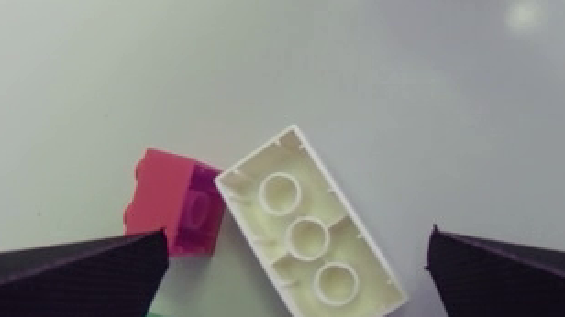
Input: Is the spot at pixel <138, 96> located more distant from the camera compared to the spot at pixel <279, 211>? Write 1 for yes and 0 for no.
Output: 1
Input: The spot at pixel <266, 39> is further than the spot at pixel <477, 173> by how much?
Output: About 32 millimetres
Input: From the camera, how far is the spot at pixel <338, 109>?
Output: About 148 millimetres
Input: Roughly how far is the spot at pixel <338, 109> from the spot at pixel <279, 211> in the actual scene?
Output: About 45 millimetres
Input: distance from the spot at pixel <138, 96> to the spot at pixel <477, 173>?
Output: About 140 millimetres
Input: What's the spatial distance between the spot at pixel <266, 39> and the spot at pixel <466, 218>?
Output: About 101 millimetres
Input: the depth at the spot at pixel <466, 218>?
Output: About 128 millimetres
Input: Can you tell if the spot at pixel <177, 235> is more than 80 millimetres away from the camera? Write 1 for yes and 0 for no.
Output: 1
